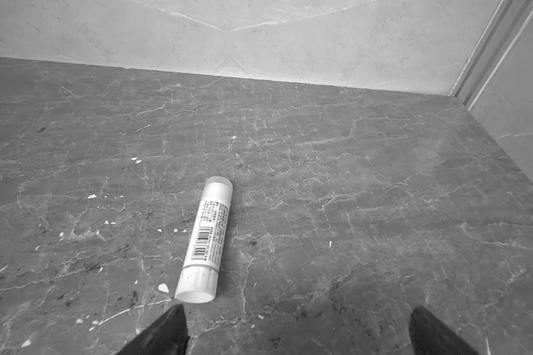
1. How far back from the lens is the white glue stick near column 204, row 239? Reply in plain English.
That's 17.0 centimeters.
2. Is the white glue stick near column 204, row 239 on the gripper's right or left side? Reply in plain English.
Left for the white glue stick near column 204, row 239.
